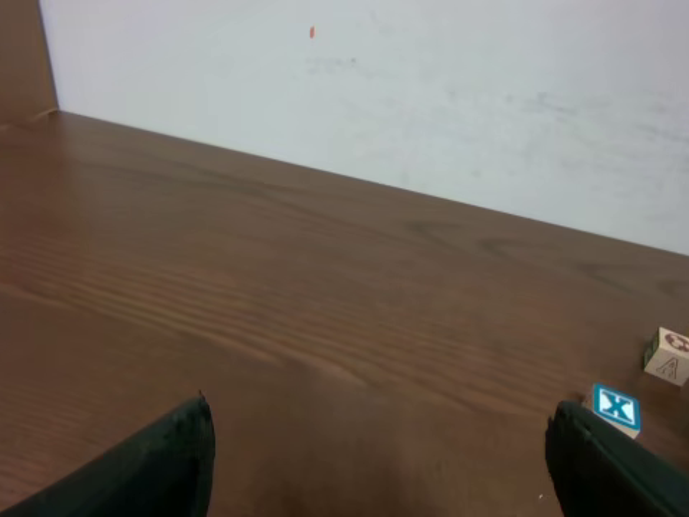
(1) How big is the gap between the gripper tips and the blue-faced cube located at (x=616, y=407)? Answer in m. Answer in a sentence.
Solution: The blue-faced cube located at (x=616, y=407) sits 0.264 m from the gripper's fingertips.
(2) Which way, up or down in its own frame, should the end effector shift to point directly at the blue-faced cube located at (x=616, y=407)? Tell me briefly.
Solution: It's down in the gripper's frame.
